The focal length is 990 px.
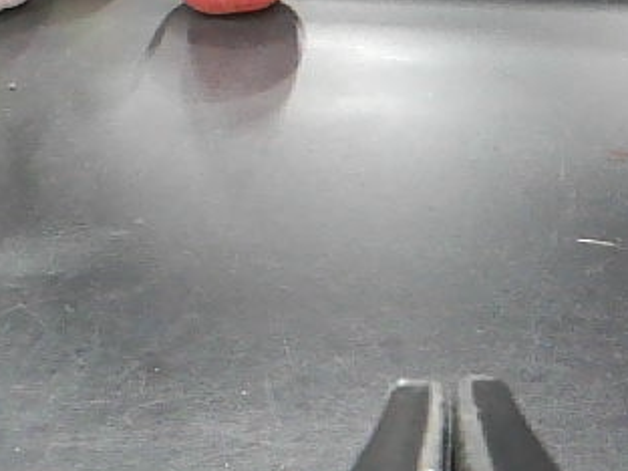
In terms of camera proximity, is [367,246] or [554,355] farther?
[367,246]

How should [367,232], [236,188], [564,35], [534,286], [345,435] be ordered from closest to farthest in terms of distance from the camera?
1. [345,435]
2. [534,286]
3. [367,232]
4. [236,188]
5. [564,35]

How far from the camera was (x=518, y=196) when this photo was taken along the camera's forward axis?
1.756 feet

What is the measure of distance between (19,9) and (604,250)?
45.4 centimetres

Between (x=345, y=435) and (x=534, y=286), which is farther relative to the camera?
(x=534, y=286)

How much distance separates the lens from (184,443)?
0.410 metres

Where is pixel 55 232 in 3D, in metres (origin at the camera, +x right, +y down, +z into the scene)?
(-0.129, -0.002, 0.525)

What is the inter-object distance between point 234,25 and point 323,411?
0.364 m

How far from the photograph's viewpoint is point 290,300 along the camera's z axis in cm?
47.6

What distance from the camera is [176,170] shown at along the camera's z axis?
22.36 inches

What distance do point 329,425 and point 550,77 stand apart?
32.4cm

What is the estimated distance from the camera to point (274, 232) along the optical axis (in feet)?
1.700

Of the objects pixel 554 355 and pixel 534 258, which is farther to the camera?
pixel 534 258

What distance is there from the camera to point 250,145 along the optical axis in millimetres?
584

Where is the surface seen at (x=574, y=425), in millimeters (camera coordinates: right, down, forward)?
(108, 79, 406)

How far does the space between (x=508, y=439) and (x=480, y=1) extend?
2.188 ft

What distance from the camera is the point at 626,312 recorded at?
18.00 inches

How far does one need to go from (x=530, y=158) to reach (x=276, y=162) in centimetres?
14.6

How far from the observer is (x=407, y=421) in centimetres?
10.5

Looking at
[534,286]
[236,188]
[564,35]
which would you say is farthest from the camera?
[564,35]

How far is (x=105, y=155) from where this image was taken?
0.581 metres

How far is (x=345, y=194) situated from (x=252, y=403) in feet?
0.511

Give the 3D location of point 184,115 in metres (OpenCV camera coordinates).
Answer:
(-0.077, -0.073, 0.612)
